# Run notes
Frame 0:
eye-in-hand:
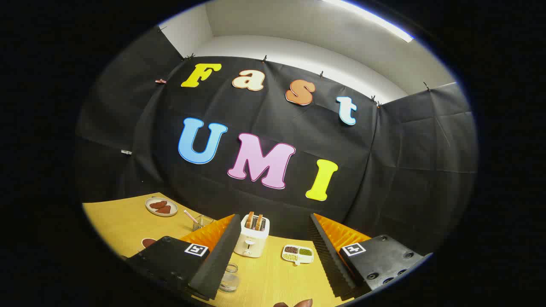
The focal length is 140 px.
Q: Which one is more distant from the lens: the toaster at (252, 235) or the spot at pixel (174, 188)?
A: In terms of distance to the camera, between the toaster at (252, 235) and the spot at pixel (174, 188) the larger belongs to the spot at pixel (174, 188).
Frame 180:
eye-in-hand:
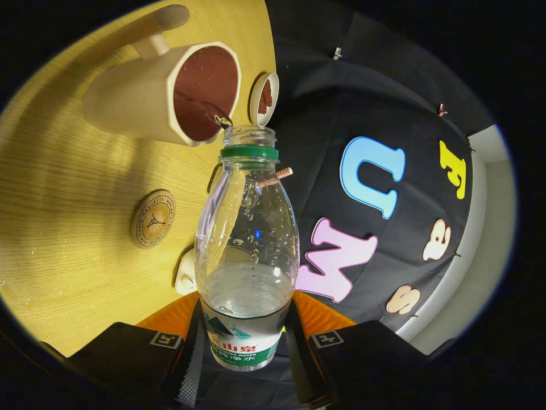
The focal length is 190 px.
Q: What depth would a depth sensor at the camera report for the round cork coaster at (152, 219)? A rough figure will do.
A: The round cork coaster at (152, 219) has a depth from the camera of 22 cm.
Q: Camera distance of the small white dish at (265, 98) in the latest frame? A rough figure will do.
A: The small white dish at (265, 98) in the latest frame lies at roughly 48 cm from the camera.
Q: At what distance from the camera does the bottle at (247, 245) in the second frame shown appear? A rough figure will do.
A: In camera coordinates, the bottle at (247, 245) in the second frame shown has a depth of 8 cm.
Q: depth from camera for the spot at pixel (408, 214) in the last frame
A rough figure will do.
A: Along the camera's viewing axis, the spot at pixel (408, 214) in the last frame is 64 cm out.
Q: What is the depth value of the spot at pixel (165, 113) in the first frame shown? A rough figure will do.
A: The estimated depth of the spot at pixel (165, 113) in the first frame shown from the camera is 75 cm.
